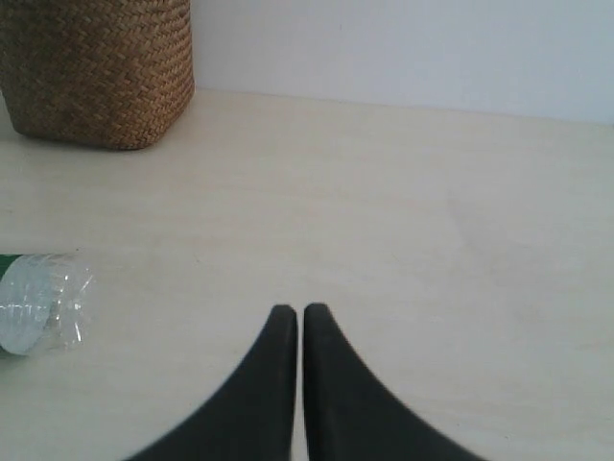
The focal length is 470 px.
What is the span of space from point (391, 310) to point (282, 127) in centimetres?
32.8

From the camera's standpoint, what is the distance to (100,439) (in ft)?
0.889

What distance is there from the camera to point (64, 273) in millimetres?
340

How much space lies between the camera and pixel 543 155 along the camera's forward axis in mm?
592

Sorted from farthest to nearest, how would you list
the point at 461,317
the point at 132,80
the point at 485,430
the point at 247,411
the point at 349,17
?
the point at 349,17, the point at 132,80, the point at 461,317, the point at 485,430, the point at 247,411

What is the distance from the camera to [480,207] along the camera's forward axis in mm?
487

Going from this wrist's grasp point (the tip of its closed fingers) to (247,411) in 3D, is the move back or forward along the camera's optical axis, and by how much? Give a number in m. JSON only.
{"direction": "back", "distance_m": 0.049}

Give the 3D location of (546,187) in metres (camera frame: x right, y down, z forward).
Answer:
(0.267, -0.027, 0.529)

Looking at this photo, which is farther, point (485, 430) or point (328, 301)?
point (328, 301)

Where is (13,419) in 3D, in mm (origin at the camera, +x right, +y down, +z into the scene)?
(-170, 121, 278)

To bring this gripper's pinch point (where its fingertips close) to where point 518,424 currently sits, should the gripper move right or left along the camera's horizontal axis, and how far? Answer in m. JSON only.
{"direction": "right", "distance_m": 0.131}

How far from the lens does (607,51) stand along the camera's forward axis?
619mm

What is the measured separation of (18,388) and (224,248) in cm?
17.6

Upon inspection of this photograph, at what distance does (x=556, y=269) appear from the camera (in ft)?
1.361

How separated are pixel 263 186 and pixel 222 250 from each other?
0.110m

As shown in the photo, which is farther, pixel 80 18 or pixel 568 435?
pixel 80 18

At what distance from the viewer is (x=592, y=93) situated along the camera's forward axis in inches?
25.81

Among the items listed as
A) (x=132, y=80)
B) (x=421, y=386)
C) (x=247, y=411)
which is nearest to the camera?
(x=247, y=411)

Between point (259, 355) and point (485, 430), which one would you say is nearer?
point (259, 355)

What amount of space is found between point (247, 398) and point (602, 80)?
0.729m

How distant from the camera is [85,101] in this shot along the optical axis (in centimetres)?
49.8

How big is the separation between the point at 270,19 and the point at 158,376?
0.497 metres

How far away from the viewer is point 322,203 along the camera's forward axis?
47.9 centimetres

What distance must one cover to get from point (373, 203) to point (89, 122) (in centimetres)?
31.8

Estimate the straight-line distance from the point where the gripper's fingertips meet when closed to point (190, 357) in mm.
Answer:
222

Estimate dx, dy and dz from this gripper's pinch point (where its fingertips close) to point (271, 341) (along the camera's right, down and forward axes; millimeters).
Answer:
(-6, -6, -26)

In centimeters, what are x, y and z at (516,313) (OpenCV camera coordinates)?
(16.3, 7.9, 36.9)
